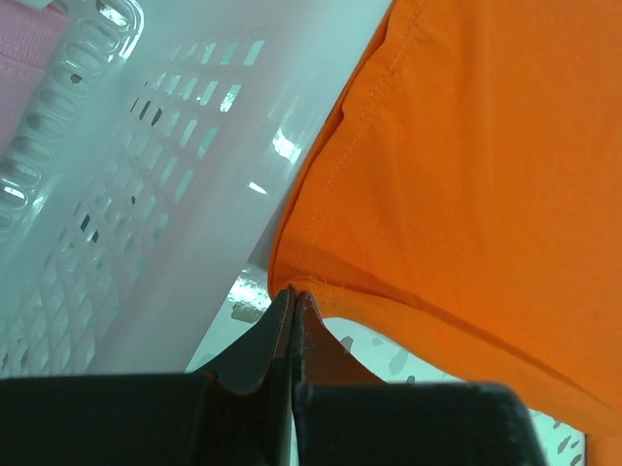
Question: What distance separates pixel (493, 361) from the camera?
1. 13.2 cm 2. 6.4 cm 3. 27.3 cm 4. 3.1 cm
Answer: 3

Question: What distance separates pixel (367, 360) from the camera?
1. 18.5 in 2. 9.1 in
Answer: 2

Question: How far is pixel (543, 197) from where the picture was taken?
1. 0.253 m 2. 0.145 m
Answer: 1

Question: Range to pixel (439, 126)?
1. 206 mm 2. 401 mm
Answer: 1

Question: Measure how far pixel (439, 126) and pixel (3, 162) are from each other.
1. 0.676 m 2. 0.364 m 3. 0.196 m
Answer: 3

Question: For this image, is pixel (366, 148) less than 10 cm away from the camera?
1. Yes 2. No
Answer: 2

